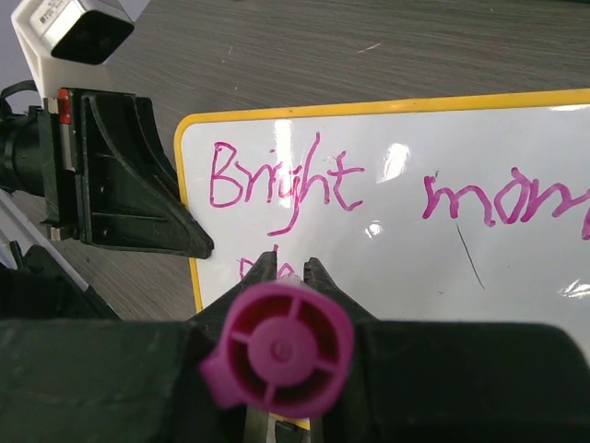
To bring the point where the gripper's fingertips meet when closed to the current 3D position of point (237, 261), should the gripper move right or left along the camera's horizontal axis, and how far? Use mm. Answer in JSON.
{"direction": "left", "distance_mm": 35}

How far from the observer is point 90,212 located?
0.759 ft

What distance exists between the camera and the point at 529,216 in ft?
0.495

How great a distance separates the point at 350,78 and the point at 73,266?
1.272 ft

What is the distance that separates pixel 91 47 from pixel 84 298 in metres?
0.283

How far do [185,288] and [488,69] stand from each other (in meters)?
0.339

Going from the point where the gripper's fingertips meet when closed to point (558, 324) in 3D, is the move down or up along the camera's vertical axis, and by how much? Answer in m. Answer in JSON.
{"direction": "down", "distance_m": 0.027}

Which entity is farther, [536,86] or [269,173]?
[536,86]

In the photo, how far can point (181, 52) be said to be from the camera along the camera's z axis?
0.493 m

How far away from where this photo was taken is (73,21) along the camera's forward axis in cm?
20.2

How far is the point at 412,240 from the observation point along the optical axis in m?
0.177

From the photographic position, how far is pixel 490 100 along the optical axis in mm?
147

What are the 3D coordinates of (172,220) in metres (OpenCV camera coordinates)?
(-0.081, -0.001, 0.236)

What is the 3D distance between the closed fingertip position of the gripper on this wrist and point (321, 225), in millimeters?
54

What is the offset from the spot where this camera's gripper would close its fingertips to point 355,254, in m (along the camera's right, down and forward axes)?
(0.034, 0.000, 0.044)

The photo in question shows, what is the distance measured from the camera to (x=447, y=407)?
1.17 inches

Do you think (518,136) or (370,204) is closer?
(518,136)

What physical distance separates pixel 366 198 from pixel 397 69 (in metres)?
0.215

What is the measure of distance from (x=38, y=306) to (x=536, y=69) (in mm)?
518

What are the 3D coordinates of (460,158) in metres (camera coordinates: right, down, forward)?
(0.072, -0.028, 0.158)

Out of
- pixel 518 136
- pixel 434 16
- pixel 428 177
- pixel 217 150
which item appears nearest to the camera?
pixel 518 136

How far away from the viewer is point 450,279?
0.567 feet

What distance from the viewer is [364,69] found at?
14.05 inches

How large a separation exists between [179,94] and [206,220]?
0.291 m

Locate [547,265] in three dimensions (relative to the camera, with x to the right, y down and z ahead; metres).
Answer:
(0.107, 0.019, 0.152)

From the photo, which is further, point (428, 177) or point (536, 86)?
point (536, 86)

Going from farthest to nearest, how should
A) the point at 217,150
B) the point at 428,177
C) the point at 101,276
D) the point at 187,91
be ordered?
the point at 187,91
the point at 101,276
the point at 217,150
the point at 428,177
